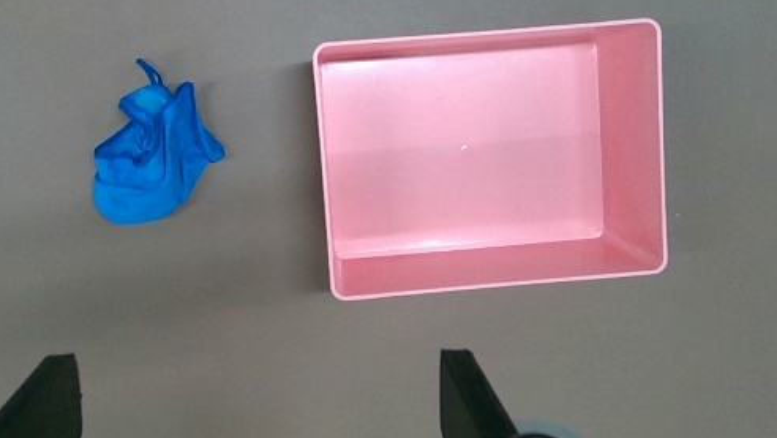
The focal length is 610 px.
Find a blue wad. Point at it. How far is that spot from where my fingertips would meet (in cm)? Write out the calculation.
Where the fingertips would meet: pixel (260, 362), depth ≈ 16.4 cm
Blue wad: pixel (153, 162), depth ≈ 62.9 cm
Ahead = object depth - fingertip depth = 62.9 - 16.4 = 46.5 cm
Right of the fingertips ≈ -14.0 cm
Down from the fingertips ≈ -3.7 cm
Total distance = √(ahead² + right² + down²) = √(46.5² + (-14.0)² + (-3.7)²) = 48.7 cm
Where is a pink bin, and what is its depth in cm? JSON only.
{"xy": [495, 271], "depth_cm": 60.3}
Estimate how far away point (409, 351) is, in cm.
67.7
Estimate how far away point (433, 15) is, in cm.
64.3
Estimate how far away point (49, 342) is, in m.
0.675
